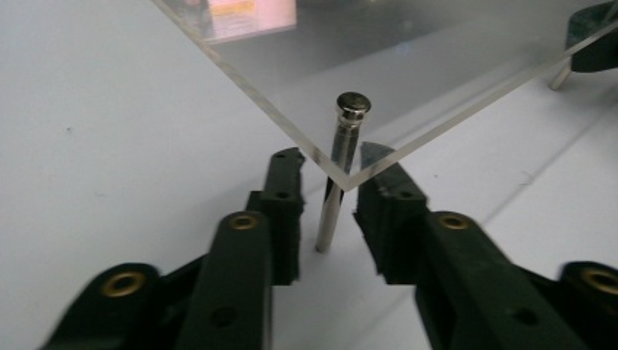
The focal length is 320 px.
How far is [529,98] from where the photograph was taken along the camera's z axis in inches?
8.25

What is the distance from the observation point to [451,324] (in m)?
0.065

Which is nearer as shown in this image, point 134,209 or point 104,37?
point 134,209

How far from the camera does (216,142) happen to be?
14.2 centimetres

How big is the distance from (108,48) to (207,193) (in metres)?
0.098

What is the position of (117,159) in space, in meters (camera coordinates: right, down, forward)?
(-0.078, -0.006, 0.128)

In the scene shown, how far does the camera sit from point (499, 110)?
0.196 meters

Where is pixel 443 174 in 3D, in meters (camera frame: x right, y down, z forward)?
(0.067, -0.001, 0.158)

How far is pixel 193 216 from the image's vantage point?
12.1 centimetres

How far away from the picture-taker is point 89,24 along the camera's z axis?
0.165 m

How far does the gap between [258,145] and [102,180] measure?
0.209ft

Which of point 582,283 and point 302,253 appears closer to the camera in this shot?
point 582,283

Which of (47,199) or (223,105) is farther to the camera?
(223,105)

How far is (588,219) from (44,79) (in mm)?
272

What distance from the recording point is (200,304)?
5.1 centimetres

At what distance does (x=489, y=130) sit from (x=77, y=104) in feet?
0.694

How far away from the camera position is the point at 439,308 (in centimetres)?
6.8
